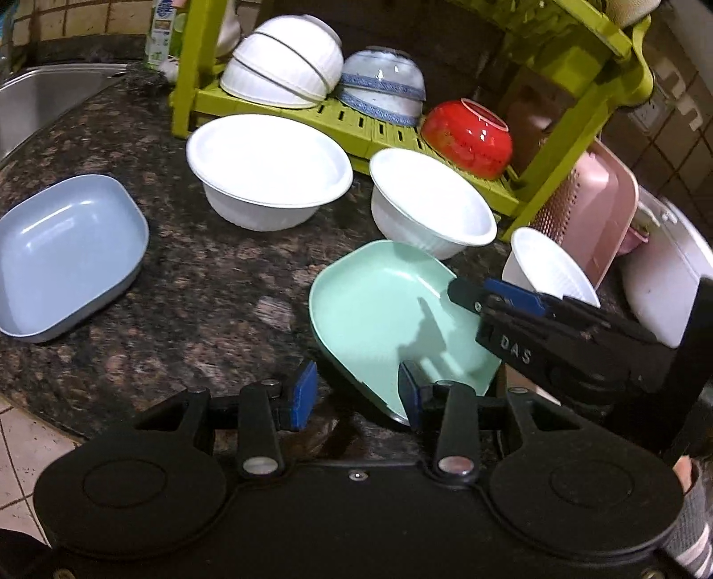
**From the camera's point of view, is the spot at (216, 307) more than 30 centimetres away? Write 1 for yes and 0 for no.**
0

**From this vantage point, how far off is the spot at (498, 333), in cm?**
roughly 16.8 centimetres

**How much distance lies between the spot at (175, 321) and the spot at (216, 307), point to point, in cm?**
roughly 2.9 centimetres

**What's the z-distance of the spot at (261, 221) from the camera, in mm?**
roughly 220 millimetres

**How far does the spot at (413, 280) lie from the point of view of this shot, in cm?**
roughly 26.8 centimetres

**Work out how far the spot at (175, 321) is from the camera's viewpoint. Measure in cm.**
roughly 18.4 centimetres

